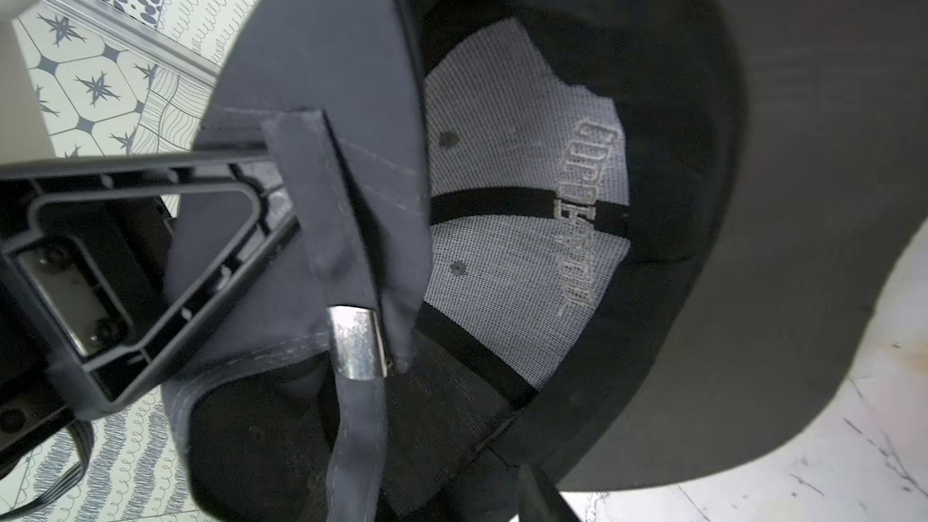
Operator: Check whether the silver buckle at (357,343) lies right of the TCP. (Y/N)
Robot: N
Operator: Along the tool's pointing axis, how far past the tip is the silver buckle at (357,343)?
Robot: 1.5 cm
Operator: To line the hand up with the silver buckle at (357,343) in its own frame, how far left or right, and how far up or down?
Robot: left by 1.6 cm; up by 3.1 cm
